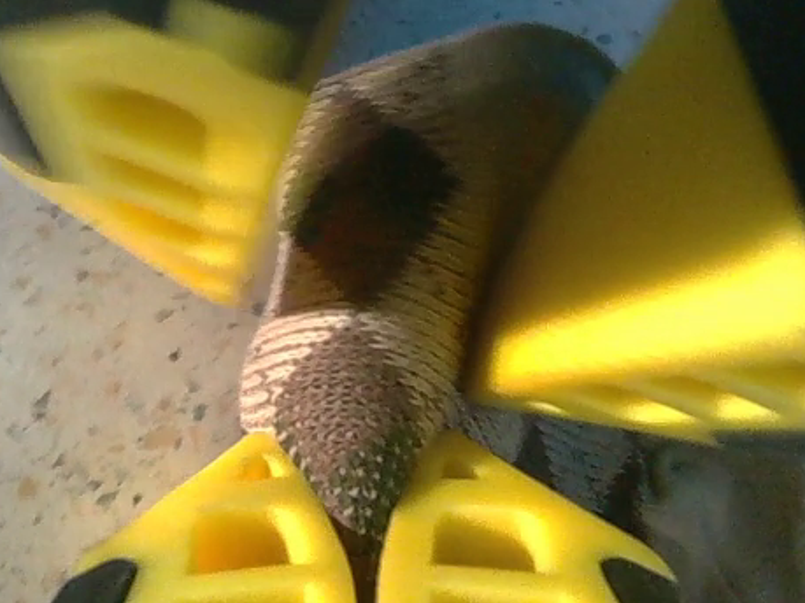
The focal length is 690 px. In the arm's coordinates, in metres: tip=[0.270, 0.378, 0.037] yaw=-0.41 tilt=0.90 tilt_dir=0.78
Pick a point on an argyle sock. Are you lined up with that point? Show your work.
Argyle sock: pixel (379, 323)
Going straight down, the gripper lands at: (299, 479)
Offset right in the image: about -0.004 m
Offset up in the image: about 0.018 m
Image right, in the arm's axes = (cos(yaw), sin(yaw)) = (cos(-0.41), sin(-0.41)) = (0.917, -0.399)
Image up, in the arm's axes = (-sin(yaw), cos(yaw)) = (0.399, 0.917)
Move = offset right * image right + offset up * image up = -0.004 * (0.917, -0.399) + 0.018 * (0.399, 0.917) = (0.004, 0.018) m
Target = tip + move = (0.270, 0.378) + (0.004, 0.018) = (0.274, 0.396) m
Distance to move = sqrt(0.004^2 + 0.018^2) = 0.018 m
Lined up (within 0.02 m)? 0.018 < 0.02, so yes
